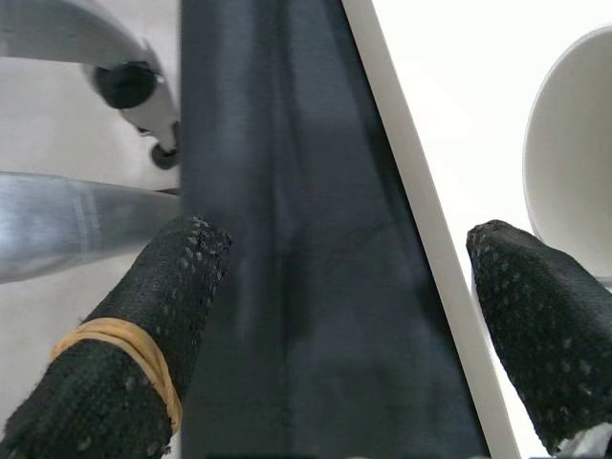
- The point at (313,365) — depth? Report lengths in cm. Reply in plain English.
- About 15.0 centimeters.
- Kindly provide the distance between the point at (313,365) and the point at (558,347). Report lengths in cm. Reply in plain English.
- Straight line: 10.0 centimeters.
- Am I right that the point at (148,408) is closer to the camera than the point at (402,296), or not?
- yes
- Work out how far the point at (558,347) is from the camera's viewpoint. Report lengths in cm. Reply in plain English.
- About 6.5 centimeters.
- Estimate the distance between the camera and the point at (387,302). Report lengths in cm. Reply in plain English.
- Depth: 15.9 centimeters.
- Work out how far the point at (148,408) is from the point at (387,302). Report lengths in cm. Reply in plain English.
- That's roughly 11.5 centimeters.
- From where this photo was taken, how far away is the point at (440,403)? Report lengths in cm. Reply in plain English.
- 15.4 centimeters, roughly.
